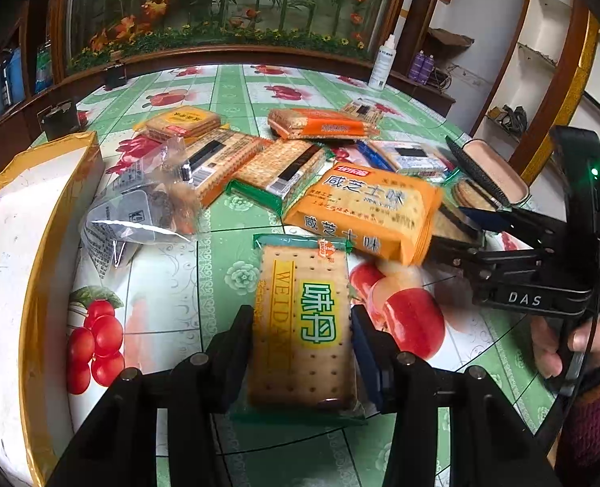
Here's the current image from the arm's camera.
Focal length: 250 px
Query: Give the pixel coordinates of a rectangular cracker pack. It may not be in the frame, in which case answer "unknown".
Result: x=305, y=362
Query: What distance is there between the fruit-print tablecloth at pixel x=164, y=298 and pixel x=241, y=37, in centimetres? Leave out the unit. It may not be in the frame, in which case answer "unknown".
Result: 132.1
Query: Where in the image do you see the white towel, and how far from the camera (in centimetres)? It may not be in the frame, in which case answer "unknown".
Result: unknown
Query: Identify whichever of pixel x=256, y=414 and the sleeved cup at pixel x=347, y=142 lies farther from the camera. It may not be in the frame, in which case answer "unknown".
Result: unknown
